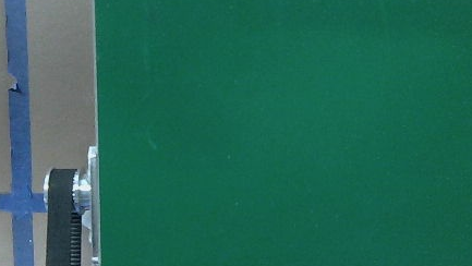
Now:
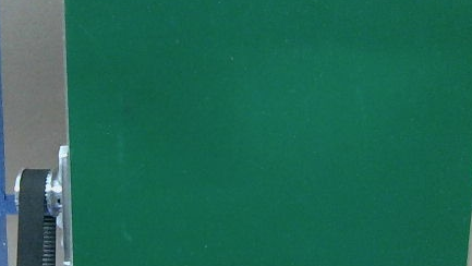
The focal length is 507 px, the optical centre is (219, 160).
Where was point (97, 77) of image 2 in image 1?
[124, 81]
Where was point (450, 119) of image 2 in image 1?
[465, 121]
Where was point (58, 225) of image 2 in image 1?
[83, 222]
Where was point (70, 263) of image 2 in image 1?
[98, 259]
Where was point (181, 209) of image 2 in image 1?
[203, 208]
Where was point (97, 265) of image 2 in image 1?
[123, 261]
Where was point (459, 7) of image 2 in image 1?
out of view
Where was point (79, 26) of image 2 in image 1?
[107, 33]
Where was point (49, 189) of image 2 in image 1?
[76, 188]
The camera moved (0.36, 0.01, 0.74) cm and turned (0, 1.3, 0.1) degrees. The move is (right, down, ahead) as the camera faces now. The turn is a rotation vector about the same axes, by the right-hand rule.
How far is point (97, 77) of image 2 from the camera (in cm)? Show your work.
Same point in image 1: (124, 81)
Lens distortion: small
Corrected for the turn = (124, 81) rotated by (0, -1.3, -0.1) degrees = (112, 81)
Disparity in x = 112 - 97 = 15 px
Pixels from centre = 112 - 219 = -107 px
Depth = (focal length * move right - pixels from centre * move ahead) / disparity = (507 * 0.36 - (-107) * 0.74) / 15 = (182.52 - (-79.18)) / 15 = 261.7 / 15 = 17.4 cm
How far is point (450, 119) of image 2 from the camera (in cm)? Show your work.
Same point in image 1: (465, 121)
Lens distortion: small
Corrected for the turn = (465, 121) rotated by (0, -1.3, -0.1) degrees = (451, 121)
Disparity in y = 121 - 119 = 2 px, too small to triangulate
Depth by eye ≈ 18.6 cm
